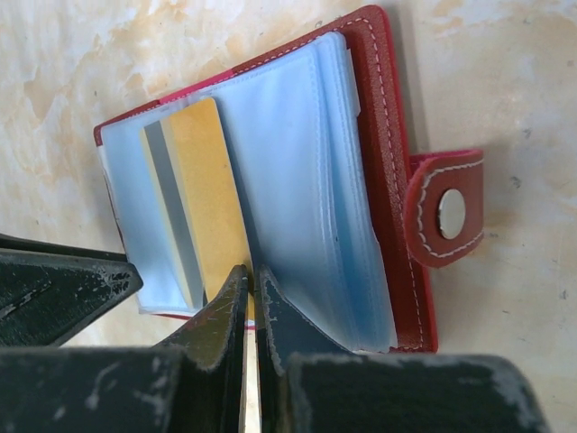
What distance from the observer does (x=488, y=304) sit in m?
0.111

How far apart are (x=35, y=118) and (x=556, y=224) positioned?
28.4 cm

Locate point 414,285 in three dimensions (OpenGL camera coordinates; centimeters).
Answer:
(3.6, -2.0, -11.6)

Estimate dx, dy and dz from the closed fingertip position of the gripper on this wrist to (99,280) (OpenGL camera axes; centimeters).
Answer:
(-6.8, -0.6, -1.4)

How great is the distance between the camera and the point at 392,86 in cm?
10.8

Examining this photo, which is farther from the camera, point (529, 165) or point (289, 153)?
point (289, 153)

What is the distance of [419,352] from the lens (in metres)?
0.121

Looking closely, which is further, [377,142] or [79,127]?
[79,127]

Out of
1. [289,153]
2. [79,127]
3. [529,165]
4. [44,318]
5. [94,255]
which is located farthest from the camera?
[79,127]

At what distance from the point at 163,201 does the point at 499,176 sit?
12.7 cm

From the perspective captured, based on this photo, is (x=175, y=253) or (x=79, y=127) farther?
(x=79, y=127)

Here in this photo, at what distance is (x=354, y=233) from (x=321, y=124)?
0.111ft

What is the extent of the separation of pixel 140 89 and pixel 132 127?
2.1 cm

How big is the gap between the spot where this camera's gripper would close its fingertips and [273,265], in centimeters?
1.2

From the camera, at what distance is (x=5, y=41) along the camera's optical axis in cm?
24.8

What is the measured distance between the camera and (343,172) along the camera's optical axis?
0.117 metres

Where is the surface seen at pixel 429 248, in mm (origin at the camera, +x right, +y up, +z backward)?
(30, -7, -85)

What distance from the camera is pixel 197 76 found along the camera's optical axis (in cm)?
15.6

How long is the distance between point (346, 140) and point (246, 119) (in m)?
0.038

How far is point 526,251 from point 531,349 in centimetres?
2.7

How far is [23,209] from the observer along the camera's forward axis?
0.291 meters

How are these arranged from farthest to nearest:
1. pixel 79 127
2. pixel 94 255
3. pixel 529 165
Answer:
1. pixel 79 127
2. pixel 94 255
3. pixel 529 165

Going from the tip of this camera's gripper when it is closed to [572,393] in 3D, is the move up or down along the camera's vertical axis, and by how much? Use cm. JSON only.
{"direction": "down", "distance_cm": 2.5}

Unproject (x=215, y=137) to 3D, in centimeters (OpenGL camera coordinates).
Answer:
(-2.7, 2.9, -14.2)

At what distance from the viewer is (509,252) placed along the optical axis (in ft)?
0.346

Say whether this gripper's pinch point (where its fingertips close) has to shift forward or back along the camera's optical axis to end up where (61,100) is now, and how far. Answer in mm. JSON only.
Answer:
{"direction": "forward", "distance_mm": 73}

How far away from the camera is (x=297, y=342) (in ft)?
0.256
